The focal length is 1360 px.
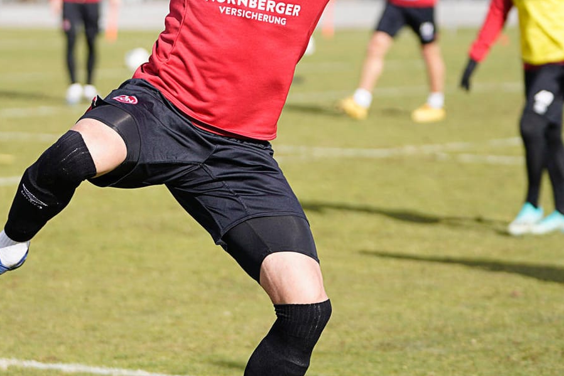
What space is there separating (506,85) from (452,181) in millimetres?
9495

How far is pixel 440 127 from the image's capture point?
15986mm

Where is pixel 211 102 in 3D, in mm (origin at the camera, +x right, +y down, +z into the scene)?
(-236, -285, 4542)

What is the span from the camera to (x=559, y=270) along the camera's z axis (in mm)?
8646

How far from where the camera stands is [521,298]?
786 centimetres

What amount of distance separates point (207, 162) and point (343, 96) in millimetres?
15155

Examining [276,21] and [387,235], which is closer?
[276,21]

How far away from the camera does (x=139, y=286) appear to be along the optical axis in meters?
7.99

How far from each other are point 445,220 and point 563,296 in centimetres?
248

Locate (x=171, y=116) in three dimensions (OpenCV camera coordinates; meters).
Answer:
(-0.37, -0.24, 4.52)

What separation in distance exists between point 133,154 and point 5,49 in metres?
26.3

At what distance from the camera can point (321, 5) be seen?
467cm

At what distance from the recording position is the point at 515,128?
52.3ft

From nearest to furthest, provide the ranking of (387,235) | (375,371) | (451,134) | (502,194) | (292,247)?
(292,247) < (375,371) < (387,235) < (502,194) < (451,134)

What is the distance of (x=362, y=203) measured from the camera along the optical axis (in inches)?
434

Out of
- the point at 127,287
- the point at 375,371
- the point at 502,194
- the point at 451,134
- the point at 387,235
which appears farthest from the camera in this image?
the point at 451,134

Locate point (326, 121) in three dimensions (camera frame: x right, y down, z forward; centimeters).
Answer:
(53, -80, 1642)

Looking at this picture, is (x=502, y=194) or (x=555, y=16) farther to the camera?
(x=502, y=194)

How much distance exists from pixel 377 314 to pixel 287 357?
3146 millimetres

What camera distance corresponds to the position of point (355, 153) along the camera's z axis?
45.2 ft

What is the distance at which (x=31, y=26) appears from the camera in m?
41.0

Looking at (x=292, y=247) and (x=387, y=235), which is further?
(x=387, y=235)

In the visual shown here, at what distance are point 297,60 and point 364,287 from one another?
340 centimetres
